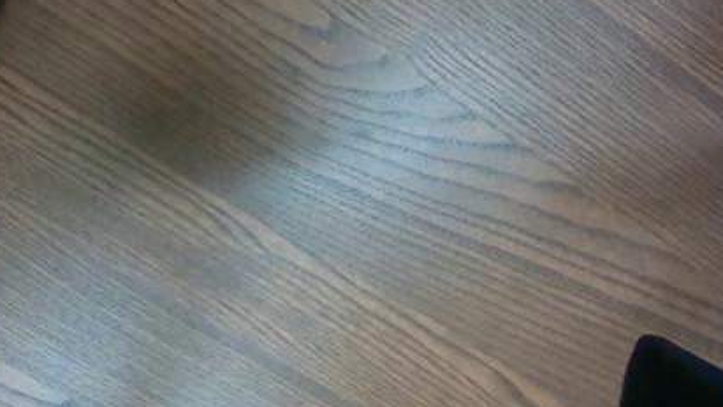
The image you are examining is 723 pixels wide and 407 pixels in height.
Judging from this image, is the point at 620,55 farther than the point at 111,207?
Yes

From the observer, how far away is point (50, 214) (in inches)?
12.54

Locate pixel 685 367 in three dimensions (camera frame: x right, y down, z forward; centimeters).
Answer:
(4.4, 2.2, 8.5)

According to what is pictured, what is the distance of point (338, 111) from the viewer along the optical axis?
33.4 centimetres

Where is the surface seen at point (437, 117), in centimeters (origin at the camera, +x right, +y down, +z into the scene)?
(4.4, -5.1, 34.4)

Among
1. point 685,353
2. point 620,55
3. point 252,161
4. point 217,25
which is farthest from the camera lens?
point 620,55

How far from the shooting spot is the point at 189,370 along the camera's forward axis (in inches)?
14.04

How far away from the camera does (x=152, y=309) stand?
34.3 centimetres

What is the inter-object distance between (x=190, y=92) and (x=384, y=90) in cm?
11.2

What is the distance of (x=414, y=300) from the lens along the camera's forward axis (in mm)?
370

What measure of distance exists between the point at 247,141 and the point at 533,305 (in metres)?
0.210

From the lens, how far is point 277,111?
0.327m

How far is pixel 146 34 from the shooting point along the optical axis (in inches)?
11.98

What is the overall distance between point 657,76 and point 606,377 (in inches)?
7.77

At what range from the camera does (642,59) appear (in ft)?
1.172

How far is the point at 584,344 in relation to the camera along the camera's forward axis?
39.8cm

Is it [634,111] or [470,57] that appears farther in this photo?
[634,111]

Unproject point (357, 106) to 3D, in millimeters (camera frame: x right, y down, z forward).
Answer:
(-3, -57, 335)

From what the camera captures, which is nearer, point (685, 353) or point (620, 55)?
point (685, 353)

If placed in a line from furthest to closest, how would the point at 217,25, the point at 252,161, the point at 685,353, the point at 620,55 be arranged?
the point at 620,55 > the point at 252,161 > the point at 217,25 > the point at 685,353

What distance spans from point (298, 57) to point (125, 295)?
177 millimetres

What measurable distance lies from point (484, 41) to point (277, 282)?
0.189m

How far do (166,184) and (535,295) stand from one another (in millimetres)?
242
